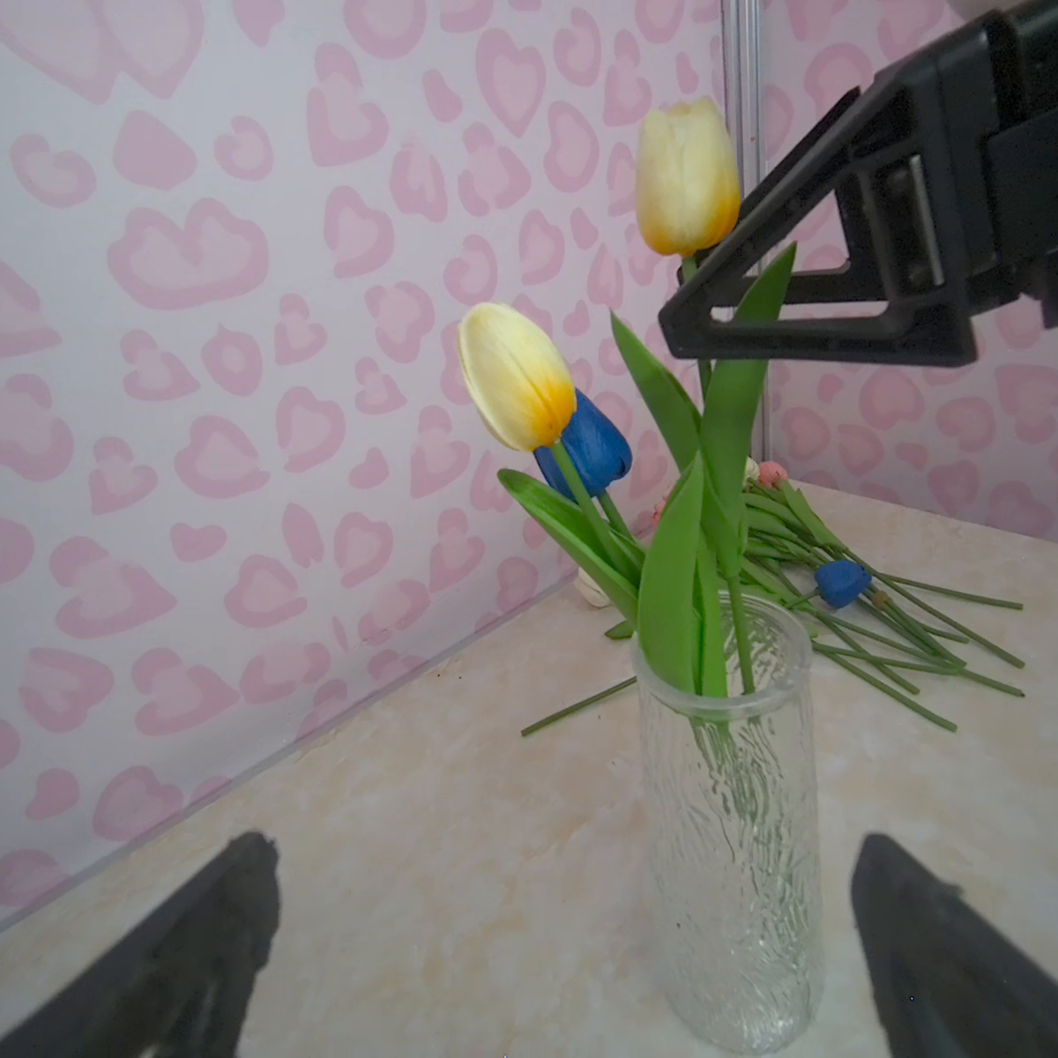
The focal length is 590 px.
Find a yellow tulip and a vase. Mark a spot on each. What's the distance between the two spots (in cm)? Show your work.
Yellow tulip: at (517, 376), depth ≈ 17.9 cm
Vase: at (729, 751), depth ≈ 21.5 cm
Gap in the image plane ≈ 14.0 cm
Depth gap = 21.5 - 17.9 = 3.6 cm
Distance = sqrt(gap in the image plane^2 + depth gap^2) = sqrt(14.0^2 + 3.6^2) = 14.5 cm
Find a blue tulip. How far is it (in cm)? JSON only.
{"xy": [593, 443], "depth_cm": 21.4}
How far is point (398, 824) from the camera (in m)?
0.429
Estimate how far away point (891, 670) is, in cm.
46.7
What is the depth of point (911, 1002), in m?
0.081
